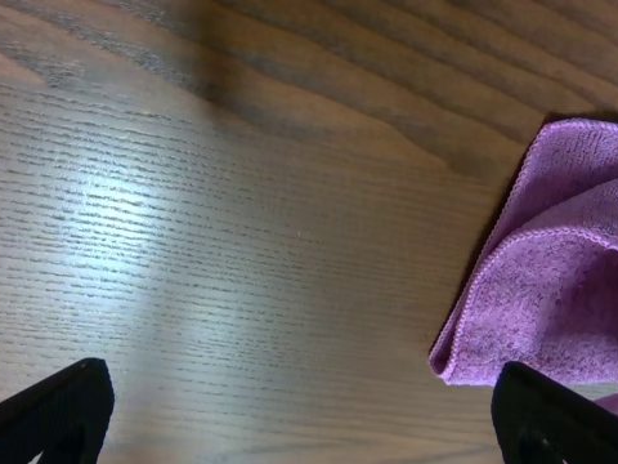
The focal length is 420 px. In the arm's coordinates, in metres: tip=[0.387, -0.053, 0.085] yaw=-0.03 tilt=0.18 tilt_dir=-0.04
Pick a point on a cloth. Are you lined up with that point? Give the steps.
Cloth: pixel (582, 303)
Spot straight below the gripper: (256, 214)
Error right in the image ~ 0.170 m
Error up in the image ~ -0.056 m
Image right, in the arm's axes = (cos(yaw), sin(yaw)) = (cos(-0.03), sin(-0.03)) = (1.000, -0.030)
Image up, in the arm's axes = (-sin(yaw), cos(yaw)) = (0.030, 1.000)
Move = error right * image right + error up * image up = 0.170 * (1.000, -0.030) + (-0.056) * (0.030, 1.000) = (0.168, -0.061) m
Target = tip + move = (0.387, -0.053) + (0.168, -0.061) = (0.555, -0.114) m
Length of the move = sqrt(0.168**2 + (-0.061)**2) = 0.179 m
Lined up (within 0.02 m)? 0.179 >= 0.02, so no
